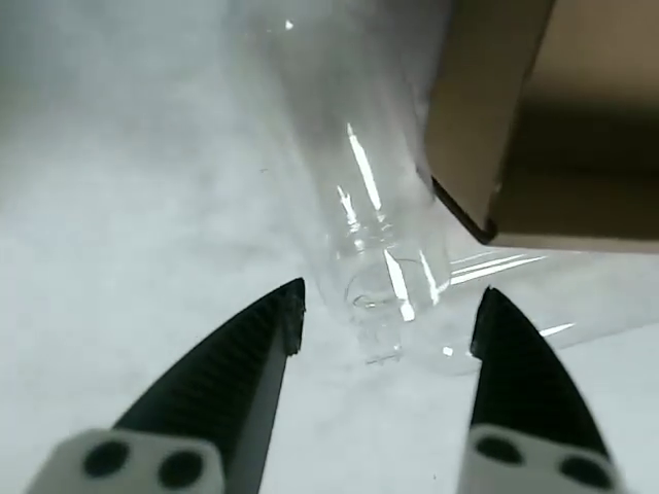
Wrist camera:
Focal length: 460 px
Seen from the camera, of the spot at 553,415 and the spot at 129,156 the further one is the spot at 129,156.
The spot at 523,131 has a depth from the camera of 162mm.
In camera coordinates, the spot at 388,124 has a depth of 153mm.
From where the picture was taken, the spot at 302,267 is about 171mm away.
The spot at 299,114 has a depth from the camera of 148mm.
